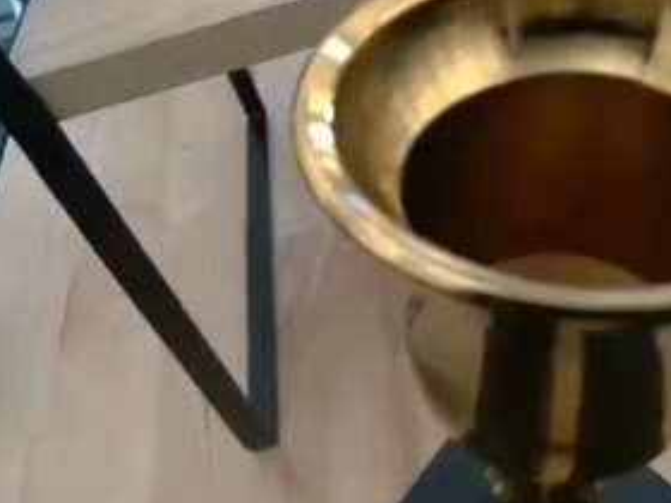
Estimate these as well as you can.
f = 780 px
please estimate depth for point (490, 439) approximately 7.4 centimetres
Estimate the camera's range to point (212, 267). approximately 34.7 centimetres
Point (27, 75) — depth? approximately 17.8 centimetres
